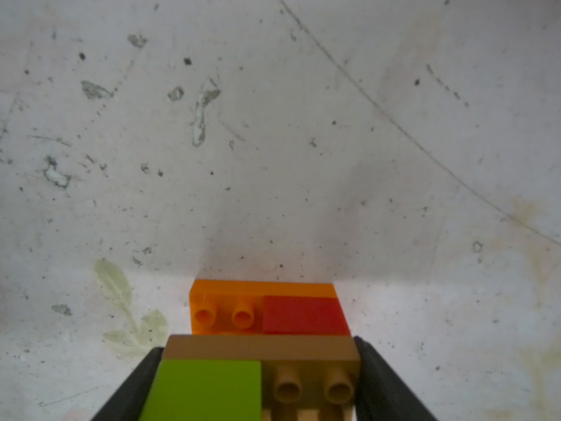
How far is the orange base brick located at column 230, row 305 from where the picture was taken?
11.5 centimetres
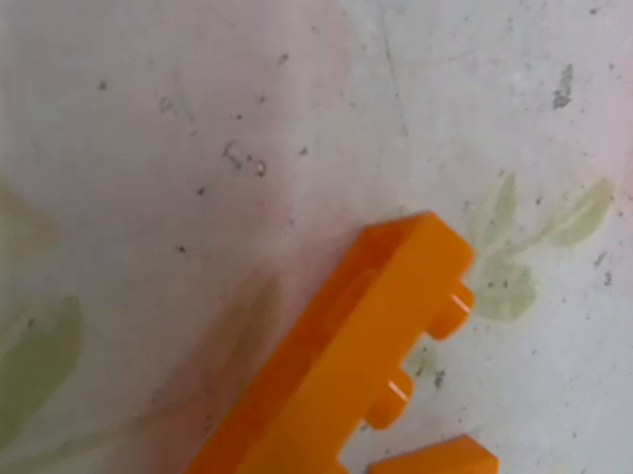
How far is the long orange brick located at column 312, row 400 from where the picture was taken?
9.9 centimetres
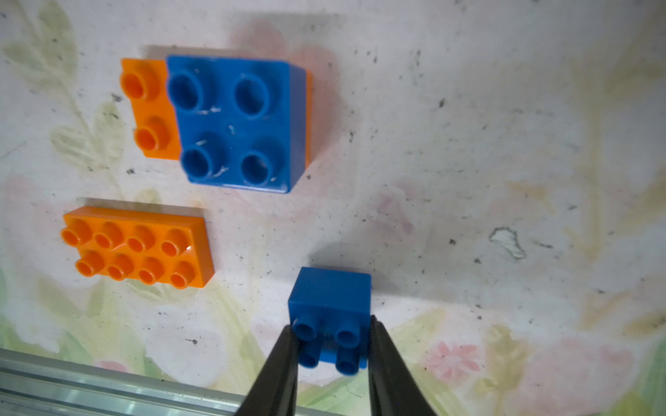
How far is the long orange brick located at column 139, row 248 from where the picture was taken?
10.5 centimetres
